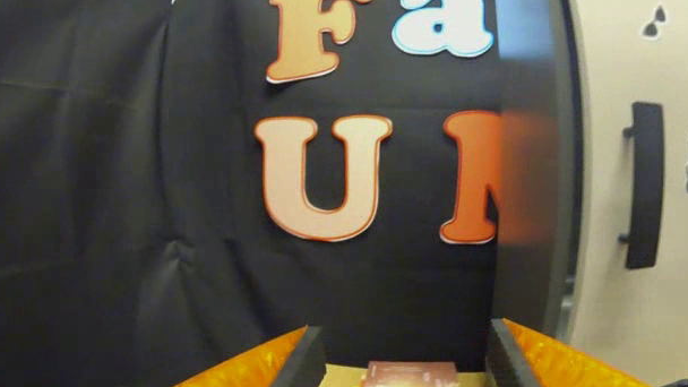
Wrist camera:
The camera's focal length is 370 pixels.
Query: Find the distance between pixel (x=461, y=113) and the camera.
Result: Roughly 684 millimetres from the viewpoint.
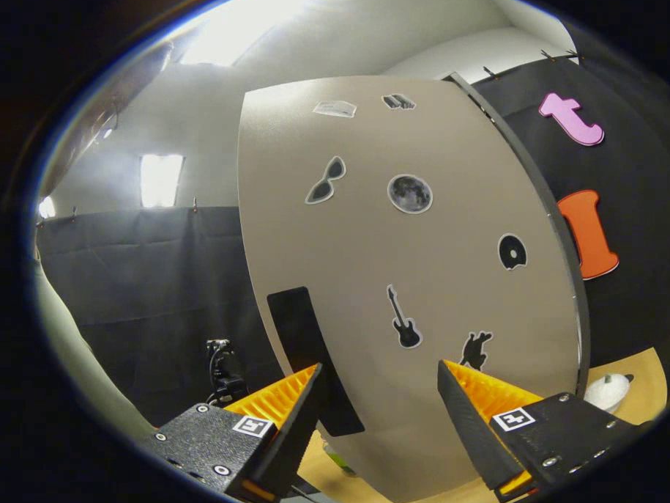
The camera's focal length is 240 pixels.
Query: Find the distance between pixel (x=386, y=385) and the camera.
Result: Roughly 135 millimetres from the viewpoint.
